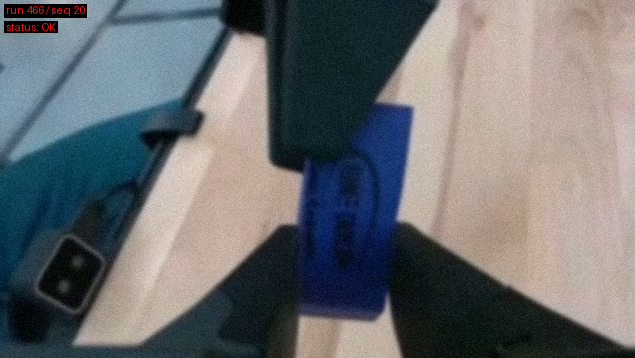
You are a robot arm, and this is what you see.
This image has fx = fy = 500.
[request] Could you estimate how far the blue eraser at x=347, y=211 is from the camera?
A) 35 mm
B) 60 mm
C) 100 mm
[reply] C
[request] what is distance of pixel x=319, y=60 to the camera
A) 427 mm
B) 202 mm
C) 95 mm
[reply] C
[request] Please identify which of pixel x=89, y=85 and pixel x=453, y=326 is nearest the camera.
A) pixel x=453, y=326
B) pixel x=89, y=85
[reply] A
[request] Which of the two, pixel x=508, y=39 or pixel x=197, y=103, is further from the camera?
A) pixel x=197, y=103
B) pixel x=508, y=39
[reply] A
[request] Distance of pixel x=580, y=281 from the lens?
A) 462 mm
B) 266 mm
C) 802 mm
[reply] B
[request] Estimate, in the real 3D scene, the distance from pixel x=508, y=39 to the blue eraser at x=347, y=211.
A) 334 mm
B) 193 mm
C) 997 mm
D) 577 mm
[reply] A
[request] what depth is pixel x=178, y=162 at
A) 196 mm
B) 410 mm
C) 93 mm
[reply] B
